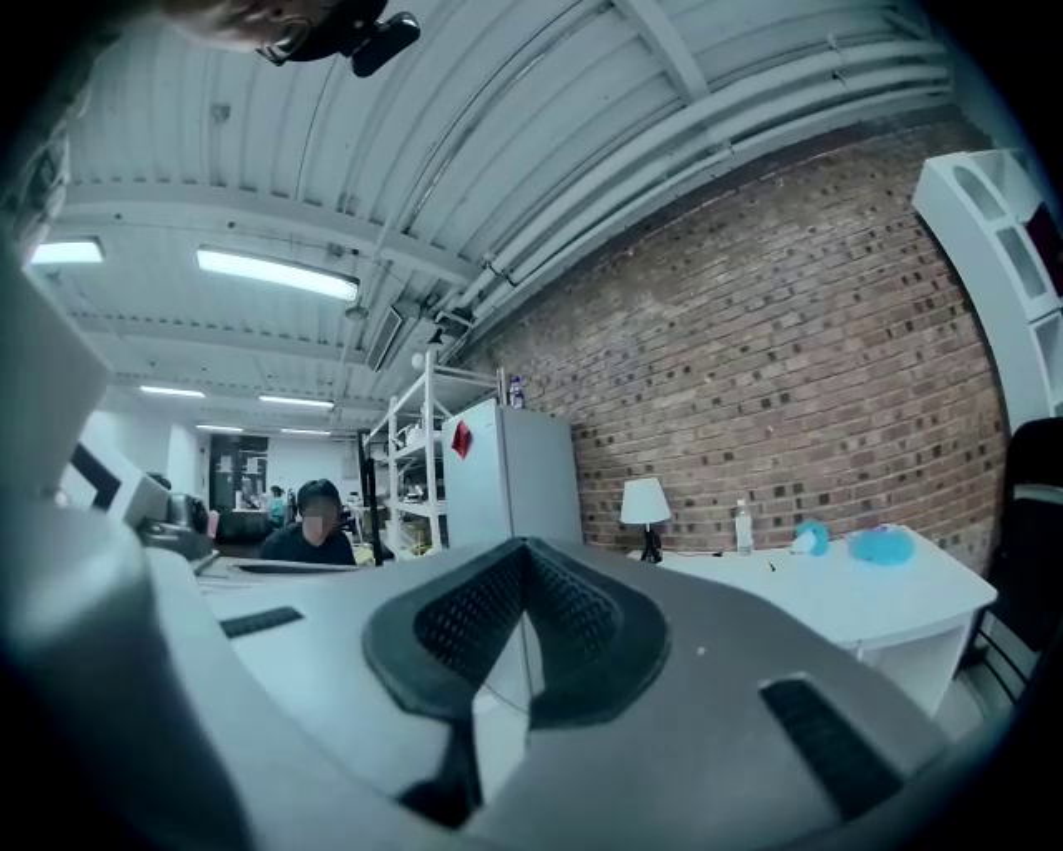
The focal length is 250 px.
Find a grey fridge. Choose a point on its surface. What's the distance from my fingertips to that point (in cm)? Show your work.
Where the fingertips would meet: pixel (512, 536), depth ≈ 10.7 cm
Grey fridge: pixel (510, 486), depth ≈ 102.8 cm
Forward = object depth - fingertip depth = 102.8 - 10.7 = 92.1 cm
Right of the fingertips ≈ -6.3 cm
Down from the fingertips ≈ 23.1 cm
Straight-line distance = sqrt(forward^2 + right^2 + down^2) = sqrt(92.1^2 + (-6.3)^2 + 23.1^2) = 95.2 cm
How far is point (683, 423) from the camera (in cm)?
102.6
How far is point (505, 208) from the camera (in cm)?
142.5
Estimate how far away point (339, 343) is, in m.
2.620
